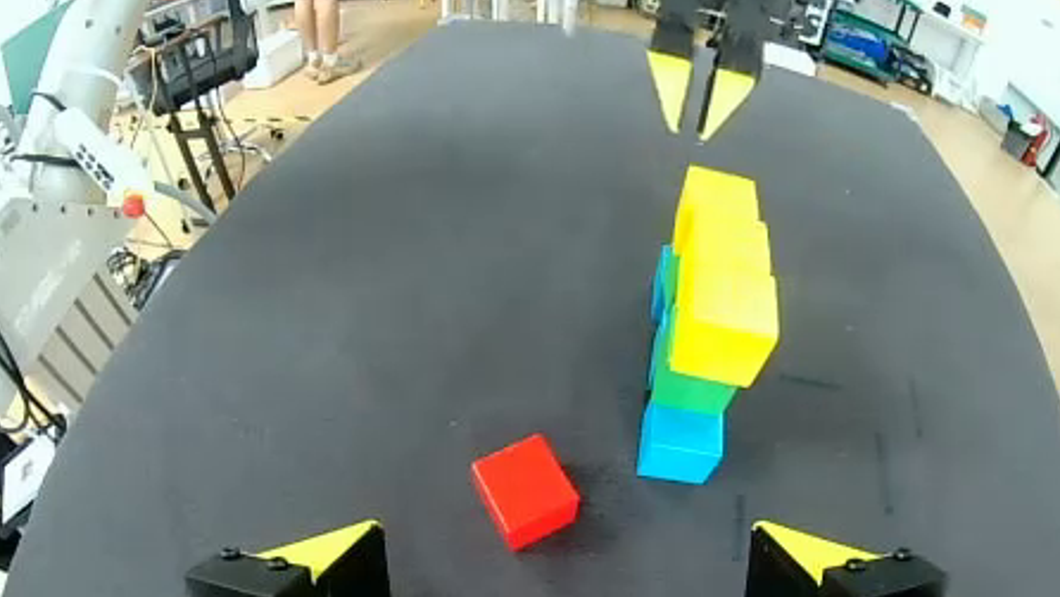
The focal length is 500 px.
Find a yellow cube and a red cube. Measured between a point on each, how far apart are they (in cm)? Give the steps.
Yellow cube: pixel (726, 300), depth ≈ 15.9 cm
Red cube: pixel (531, 500), depth ≈ 17.4 cm
Gap in the image plane ≈ 9.6 cm
Depth gap = 17.4 − 15.9 = 1.5 cm
Distance = √(gap in the image plane² + depth gap²) = √(9.6² + 1.5²) = 9.7 cm
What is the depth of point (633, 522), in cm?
20.1
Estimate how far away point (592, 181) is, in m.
0.344
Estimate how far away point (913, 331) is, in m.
0.282
